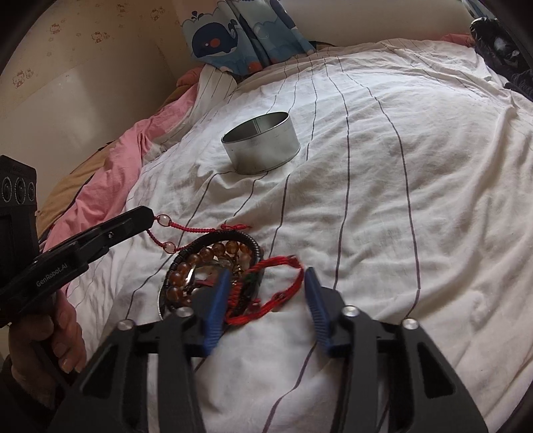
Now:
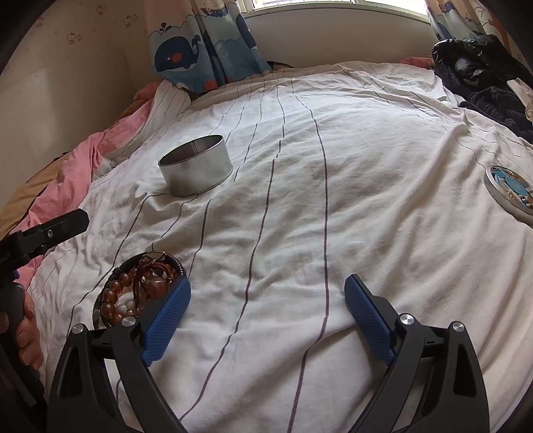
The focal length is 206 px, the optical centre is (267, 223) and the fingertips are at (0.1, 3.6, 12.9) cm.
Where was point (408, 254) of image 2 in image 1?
[484, 233]
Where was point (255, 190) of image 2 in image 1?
[334, 166]
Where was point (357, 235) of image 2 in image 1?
[439, 212]
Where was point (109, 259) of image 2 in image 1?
[173, 240]
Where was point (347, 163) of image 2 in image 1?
[420, 141]
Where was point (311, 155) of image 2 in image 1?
[384, 132]
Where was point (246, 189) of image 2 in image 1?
[325, 164]
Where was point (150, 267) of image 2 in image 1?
[223, 246]
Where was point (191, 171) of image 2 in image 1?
[259, 148]
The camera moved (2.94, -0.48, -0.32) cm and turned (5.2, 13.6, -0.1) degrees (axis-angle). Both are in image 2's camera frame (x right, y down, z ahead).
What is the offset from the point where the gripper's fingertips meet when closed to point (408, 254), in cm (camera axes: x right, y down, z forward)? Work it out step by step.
In image 1: (484, 233)
Lens distortion: too large to triangulate
Depth ~ 11.2 cm
Right of the camera ~ 9.3 cm
Down from the camera ~ 2.0 cm
Offset = (right, down, depth) - fingertips = (9.3, 2.0, 11.2) - (0.1, 3.6, 12.9) = (9.2, -1.6, -1.7) cm
Between the fingers? no
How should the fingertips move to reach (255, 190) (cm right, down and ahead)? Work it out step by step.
In image 1: (334, 166)
Lens distortion: too large to triangulate
Depth ~ 19.5 cm
Right of the camera = (x - centre x) * depth / focal length = (255 - 267) * 19.5 / 206 = -1.1 cm
Down from the camera = (y - centre y) * depth / focal length = (190 - 223) * 19.5 / 206 = -3.1 cm
Offset = (right, down, depth) - fingertips = (-1.1, -3.1, 19.5) - (0.1, 3.6, 12.9) = (-1.2, -6.7, 6.6) cm
Between the fingers? no
